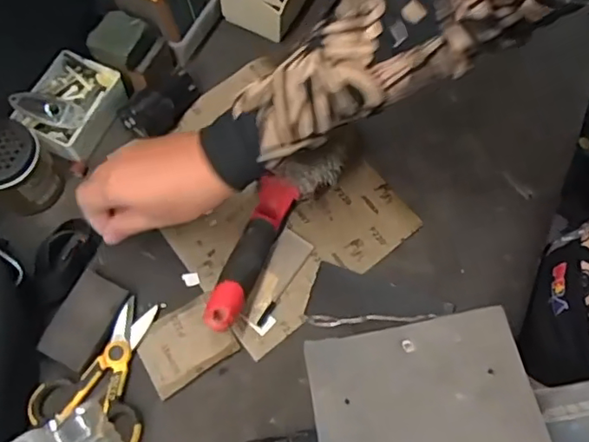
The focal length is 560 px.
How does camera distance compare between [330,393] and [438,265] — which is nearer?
[330,393]

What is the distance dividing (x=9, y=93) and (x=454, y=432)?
0.550 meters

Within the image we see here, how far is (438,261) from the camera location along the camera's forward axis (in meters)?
0.606

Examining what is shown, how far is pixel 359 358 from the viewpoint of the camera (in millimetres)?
296

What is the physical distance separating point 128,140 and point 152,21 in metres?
0.138

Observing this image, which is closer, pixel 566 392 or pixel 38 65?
pixel 566 392

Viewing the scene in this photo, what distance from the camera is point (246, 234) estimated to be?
58.5 cm

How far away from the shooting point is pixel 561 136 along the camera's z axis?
0.665 metres

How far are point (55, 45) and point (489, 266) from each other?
1.738ft

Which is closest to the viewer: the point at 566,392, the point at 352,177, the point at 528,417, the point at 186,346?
the point at 528,417

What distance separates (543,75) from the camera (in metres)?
0.702

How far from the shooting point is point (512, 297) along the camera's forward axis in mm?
599

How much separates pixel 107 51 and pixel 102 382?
0.334m

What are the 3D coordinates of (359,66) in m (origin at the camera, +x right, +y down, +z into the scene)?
(0.049, -0.115, 0.409)

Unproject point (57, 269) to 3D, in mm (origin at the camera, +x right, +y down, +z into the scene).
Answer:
(-229, 46, 562)

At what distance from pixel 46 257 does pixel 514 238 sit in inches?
19.44

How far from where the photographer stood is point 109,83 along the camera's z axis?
0.620 metres

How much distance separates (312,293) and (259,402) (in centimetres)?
11.6

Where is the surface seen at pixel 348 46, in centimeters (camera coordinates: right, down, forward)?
(4.0, -13.0, 40.7)

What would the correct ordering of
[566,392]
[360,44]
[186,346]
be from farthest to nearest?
[186,346]
[360,44]
[566,392]

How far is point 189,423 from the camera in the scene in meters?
0.545

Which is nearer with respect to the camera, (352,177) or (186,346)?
(186,346)

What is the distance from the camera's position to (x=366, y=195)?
0.629 m
